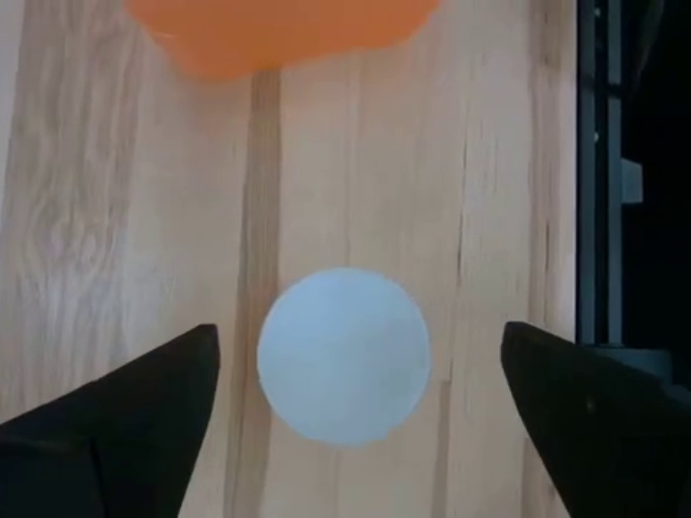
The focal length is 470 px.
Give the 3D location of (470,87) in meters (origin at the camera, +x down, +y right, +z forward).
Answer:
(-0.076, 0.055, 0.209)

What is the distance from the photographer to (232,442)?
0.18 m

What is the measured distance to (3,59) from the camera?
175mm

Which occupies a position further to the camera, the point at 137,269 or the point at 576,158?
the point at 576,158

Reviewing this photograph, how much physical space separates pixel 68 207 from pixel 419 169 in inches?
5.63

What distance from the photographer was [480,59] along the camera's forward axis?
0.21 metres

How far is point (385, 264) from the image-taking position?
0.644 ft

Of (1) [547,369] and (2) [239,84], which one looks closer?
(1) [547,369]

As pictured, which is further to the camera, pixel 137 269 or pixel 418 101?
pixel 418 101

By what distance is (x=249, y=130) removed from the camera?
0.625 feet

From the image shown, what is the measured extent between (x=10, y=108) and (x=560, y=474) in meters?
0.21

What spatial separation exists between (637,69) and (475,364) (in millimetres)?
157

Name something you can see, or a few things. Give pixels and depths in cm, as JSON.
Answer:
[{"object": "black frame rail", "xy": [601, 171], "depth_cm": 21.8}]

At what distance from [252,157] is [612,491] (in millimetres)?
161

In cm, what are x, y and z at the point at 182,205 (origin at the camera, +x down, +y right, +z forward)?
(-2.2, -6.5, 18.3)

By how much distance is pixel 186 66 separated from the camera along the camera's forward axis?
0.18 metres

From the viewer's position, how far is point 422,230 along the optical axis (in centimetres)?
20.0

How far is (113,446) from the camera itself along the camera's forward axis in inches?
2.46
